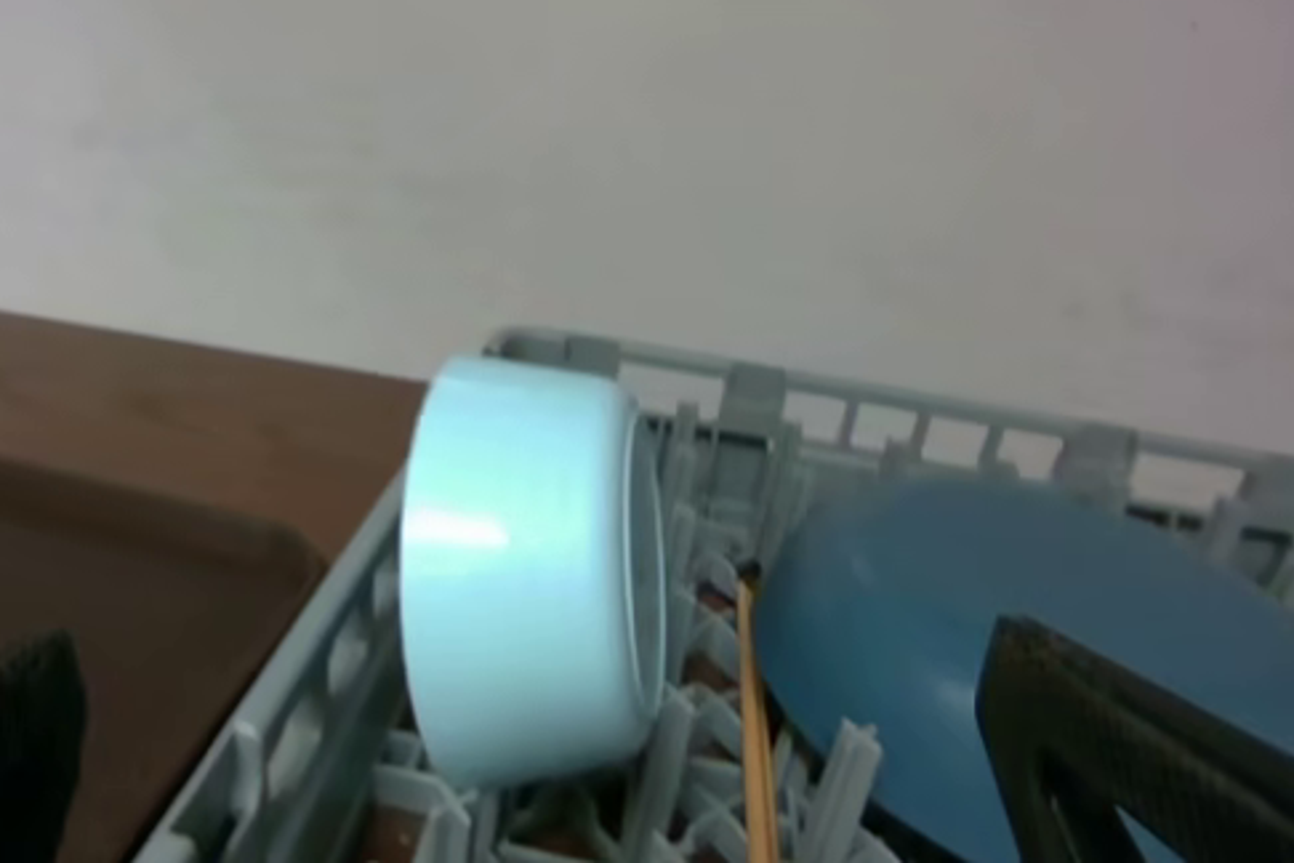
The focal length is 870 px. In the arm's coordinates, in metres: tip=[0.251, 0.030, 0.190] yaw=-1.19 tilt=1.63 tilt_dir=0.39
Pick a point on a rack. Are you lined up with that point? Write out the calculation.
Rack: at (307, 688)
Where the gripper would land if it went straight down: below the image
Gap right in the image ≈ -0.056 m
Gap up in the image ≈ 0.116 m
Image right, in the arm's axes = (cos(yaw), sin(yaw)) = (cos(-1.19), sin(-1.19)) = (0.372, -0.928)
Image up, in the arm's axes = (-sin(yaw), cos(yaw)) = (0.928, 0.372)
Move = gap right × image right + gap up × image up = -0.056 × (0.372, -0.928) + 0.116 × (0.928, 0.372) = (0.087, 0.095) m
Target = tip + move = (0.251, 0.030) + (0.087, 0.095) = (0.338, 0.125) m
Distance to move = √(0.087² + 0.095²) = 0.129 m
Lined up (within 0.02 m)? 0.129 ≥ 0.02, so no
